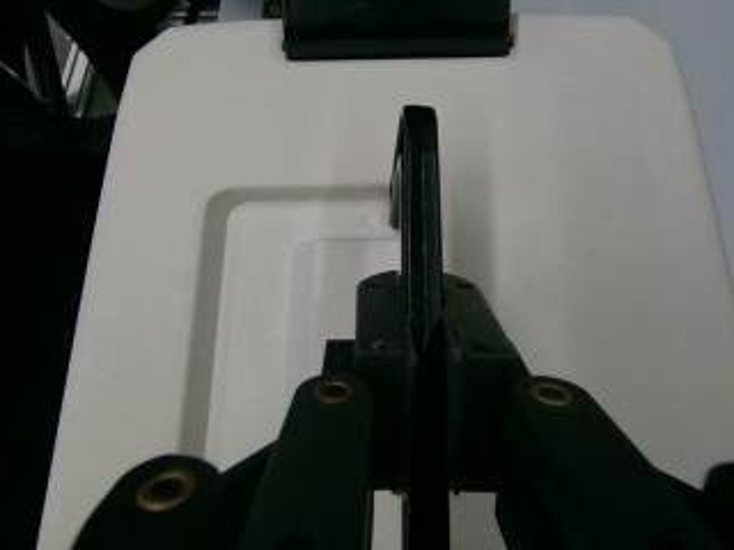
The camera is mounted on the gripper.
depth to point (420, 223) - 3.7 inches
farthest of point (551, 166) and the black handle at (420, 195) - point (551, 166)
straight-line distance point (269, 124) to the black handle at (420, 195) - 3.5 inches
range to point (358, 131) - 6.3 inches
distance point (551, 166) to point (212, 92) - 4.5 inches
